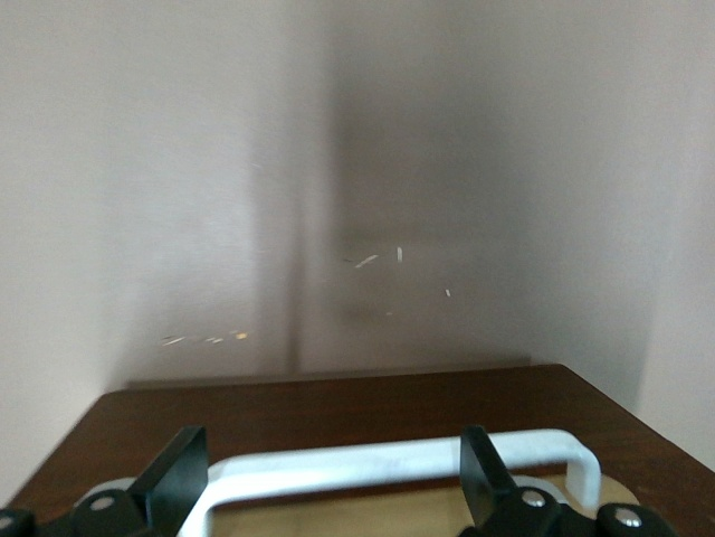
### Give the depth of the white handle at 390,465 relative to the camera.
7.5 inches.

### Give the depth of the spot at 10,188 relative to the camera.
10.2 inches.

### Give the depth of the spot at 478,251 relative to the camera.
12.5 inches.

